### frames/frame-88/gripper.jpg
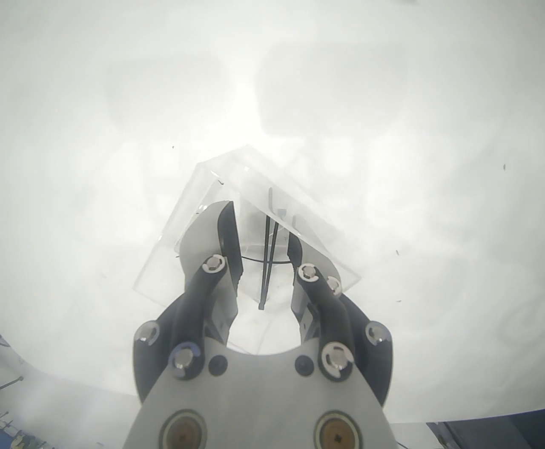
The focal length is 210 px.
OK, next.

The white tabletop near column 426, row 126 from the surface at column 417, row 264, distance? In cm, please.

9.2 cm

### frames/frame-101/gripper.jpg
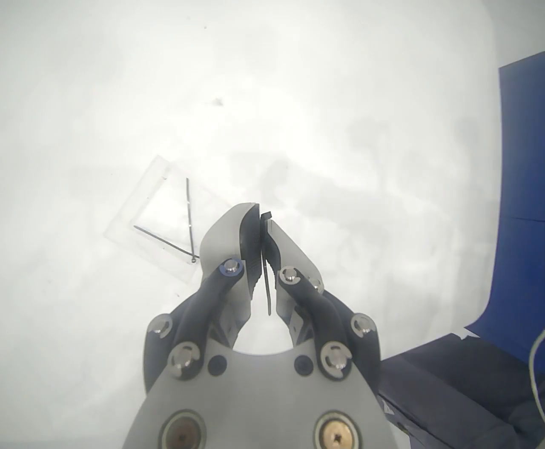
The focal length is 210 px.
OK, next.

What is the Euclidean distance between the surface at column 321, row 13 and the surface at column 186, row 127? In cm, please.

21.8 cm

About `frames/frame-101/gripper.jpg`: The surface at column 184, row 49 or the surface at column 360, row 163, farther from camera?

the surface at column 360, row 163

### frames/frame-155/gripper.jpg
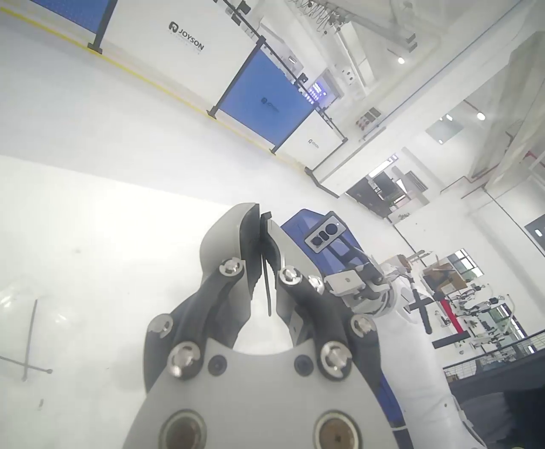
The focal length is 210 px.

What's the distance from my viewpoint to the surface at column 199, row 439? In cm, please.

4.5 cm

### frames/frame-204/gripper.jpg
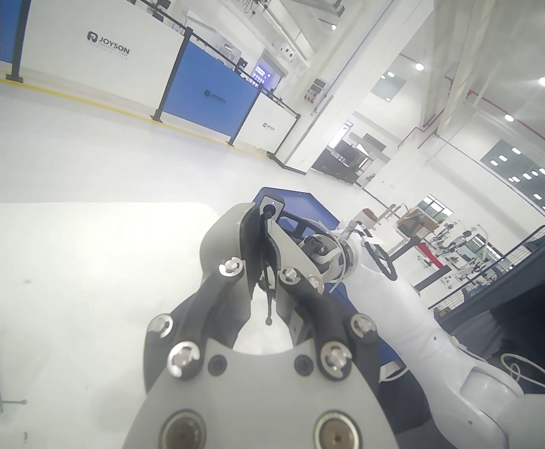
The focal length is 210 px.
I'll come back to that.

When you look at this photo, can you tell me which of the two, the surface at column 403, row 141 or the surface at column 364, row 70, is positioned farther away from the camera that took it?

the surface at column 403, row 141

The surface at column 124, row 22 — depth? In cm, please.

192.6 cm

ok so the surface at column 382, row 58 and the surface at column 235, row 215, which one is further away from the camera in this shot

the surface at column 382, row 58

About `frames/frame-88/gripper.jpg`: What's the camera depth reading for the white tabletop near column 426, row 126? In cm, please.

10.6 cm

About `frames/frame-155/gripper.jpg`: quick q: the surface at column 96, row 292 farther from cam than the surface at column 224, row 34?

no

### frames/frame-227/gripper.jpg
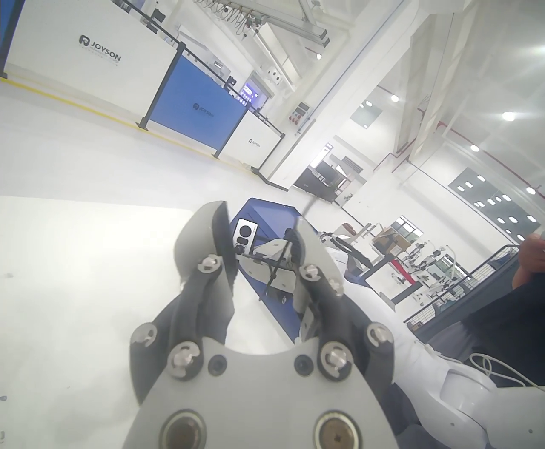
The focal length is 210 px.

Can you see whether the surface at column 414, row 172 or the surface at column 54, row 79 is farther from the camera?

the surface at column 414, row 172

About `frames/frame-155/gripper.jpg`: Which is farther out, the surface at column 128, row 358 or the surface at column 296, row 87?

the surface at column 296, row 87

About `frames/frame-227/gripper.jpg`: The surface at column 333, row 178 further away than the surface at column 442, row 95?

yes

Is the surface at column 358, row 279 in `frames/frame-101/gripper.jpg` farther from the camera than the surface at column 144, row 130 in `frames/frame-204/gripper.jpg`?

no

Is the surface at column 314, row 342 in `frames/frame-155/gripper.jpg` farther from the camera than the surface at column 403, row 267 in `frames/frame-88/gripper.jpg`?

no

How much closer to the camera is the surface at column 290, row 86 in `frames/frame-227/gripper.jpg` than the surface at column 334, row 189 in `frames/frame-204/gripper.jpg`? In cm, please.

83.3 cm

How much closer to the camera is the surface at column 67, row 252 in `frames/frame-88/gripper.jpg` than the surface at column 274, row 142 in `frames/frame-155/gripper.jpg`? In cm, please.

361.7 cm

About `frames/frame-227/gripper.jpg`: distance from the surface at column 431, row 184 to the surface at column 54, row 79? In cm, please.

814.1 cm

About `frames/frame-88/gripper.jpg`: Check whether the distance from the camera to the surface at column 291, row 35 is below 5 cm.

no

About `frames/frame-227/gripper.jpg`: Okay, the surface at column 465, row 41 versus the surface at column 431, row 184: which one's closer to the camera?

the surface at column 465, row 41

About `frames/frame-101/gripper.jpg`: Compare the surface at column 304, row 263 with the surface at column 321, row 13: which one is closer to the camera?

the surface at column 304, row 263

